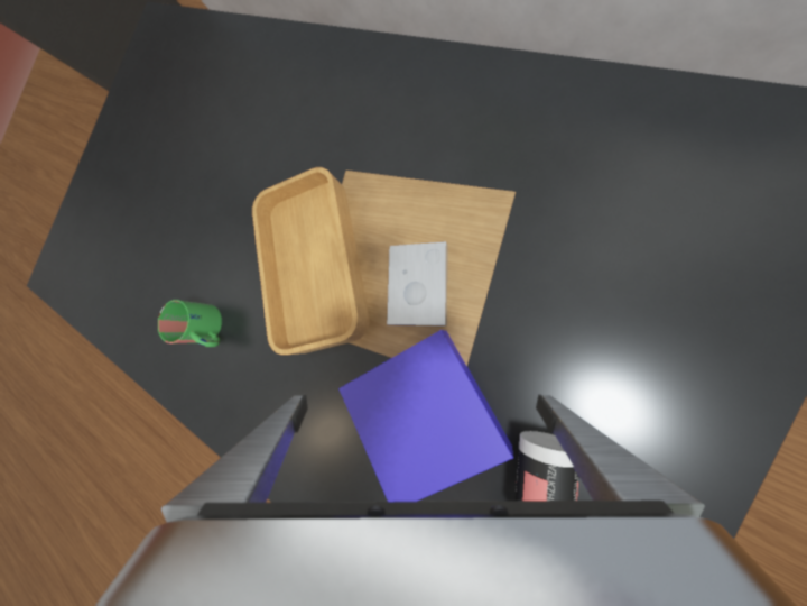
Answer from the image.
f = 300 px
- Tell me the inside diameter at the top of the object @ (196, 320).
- 7.2 cm.
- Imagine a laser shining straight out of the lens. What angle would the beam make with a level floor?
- 71°.
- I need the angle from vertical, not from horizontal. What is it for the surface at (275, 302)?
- 0°.
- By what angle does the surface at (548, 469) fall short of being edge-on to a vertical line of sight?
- 84°.
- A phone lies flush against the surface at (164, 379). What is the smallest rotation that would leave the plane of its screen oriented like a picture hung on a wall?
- 90°.
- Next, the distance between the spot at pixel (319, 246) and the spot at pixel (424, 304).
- 21.5 cm.
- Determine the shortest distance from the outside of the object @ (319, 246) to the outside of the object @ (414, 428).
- 5.8 cm.
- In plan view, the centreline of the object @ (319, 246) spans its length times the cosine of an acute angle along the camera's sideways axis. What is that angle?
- 78°.
